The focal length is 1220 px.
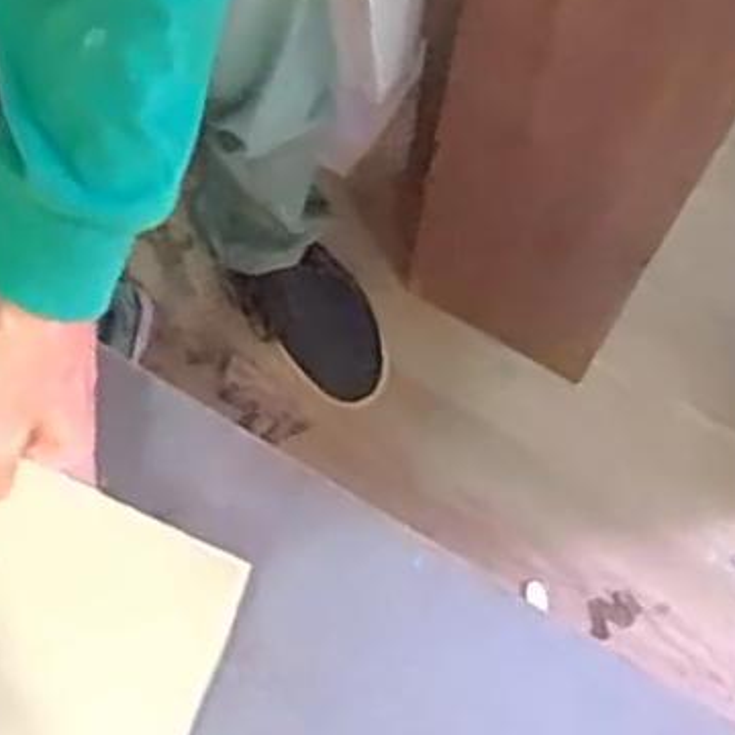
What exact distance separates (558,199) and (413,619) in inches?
19.61

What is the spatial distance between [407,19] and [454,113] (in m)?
0.092

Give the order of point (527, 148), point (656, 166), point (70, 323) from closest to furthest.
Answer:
1. point (70, 323)
2. point (656, 166)
3. point (527, 148)

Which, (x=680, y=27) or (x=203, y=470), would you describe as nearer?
(x=203, y=470)

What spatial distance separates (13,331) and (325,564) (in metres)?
0.219

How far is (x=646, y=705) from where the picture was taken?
0.543m

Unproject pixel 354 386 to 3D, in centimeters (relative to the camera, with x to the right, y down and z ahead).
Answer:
(-1.3, 1.9, 125.7)

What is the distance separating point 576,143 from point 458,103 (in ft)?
0.376

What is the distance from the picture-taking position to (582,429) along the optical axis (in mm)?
1251

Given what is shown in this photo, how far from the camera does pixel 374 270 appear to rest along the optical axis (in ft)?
4.201

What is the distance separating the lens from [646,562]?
3.984ft

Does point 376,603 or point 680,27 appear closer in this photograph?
point 376,603

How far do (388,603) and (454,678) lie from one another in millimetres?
45

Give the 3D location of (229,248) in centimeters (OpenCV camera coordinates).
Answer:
(-13.4, -11.7, 119.4)

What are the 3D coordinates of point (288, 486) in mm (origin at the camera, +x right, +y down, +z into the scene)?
(-37, 57, 588)

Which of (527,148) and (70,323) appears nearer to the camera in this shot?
(70,323)

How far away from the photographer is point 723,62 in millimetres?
760

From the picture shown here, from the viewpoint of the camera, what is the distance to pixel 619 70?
823 mm

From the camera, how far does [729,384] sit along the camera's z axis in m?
1.290

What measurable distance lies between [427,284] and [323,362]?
134mm

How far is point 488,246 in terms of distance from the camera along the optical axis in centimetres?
112.8

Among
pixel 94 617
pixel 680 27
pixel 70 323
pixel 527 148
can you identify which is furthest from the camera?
pixel 527 148

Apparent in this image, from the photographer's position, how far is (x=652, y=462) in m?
1.248
